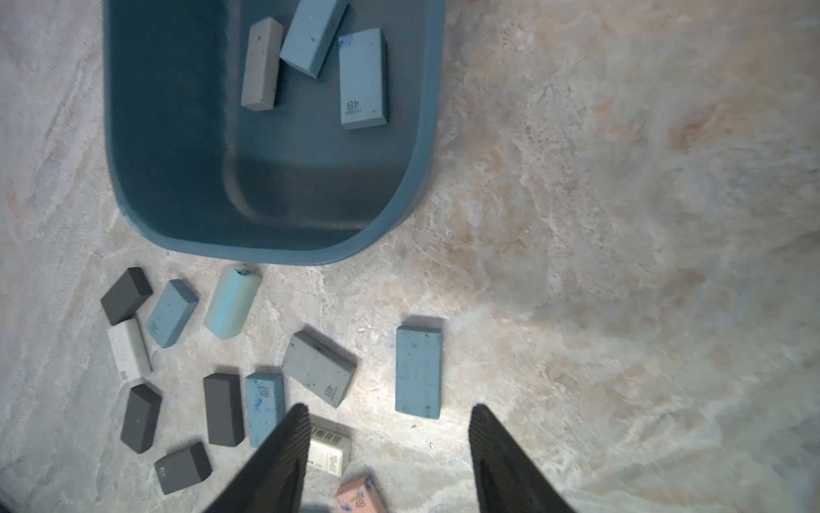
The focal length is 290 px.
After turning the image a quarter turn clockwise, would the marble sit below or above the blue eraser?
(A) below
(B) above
(A) below
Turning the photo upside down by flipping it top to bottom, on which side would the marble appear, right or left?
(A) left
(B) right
(B) right
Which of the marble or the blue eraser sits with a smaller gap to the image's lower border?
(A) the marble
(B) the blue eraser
(B) the blue eraser
